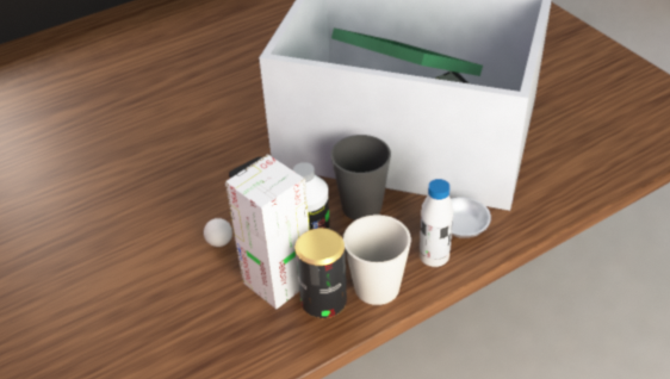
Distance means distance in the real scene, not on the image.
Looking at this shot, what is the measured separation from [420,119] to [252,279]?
34.3 cm

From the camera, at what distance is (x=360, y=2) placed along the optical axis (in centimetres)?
147.0

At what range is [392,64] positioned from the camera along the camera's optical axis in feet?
5.05

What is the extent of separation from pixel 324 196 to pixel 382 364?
0.81m

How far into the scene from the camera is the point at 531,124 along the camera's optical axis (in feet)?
4.78

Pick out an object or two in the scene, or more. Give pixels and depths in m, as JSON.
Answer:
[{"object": "can", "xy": [321, 272], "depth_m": 1.088}, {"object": "tray", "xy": [407, 53], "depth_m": 1.255}, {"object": "cup", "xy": [377, 247], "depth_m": 1.191}, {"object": "box", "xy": [268, 227], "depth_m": 1.066}]

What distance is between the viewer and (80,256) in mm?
1264

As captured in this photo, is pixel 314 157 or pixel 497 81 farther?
pixel 497 81

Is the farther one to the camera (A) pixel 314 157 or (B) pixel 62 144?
(B) pixel 62 144

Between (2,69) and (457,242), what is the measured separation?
96.9 centimetres

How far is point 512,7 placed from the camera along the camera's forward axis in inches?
54.62

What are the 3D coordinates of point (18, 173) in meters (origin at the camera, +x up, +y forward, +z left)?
(0.027, 1.410, 0.535)

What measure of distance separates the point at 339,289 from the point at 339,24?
1.915ft

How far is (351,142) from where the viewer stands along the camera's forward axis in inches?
50.33

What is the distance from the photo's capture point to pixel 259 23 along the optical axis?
1.73m

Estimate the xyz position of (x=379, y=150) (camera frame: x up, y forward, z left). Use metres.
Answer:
(0.060, 1.275, -0.069)

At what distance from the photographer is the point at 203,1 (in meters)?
1.80
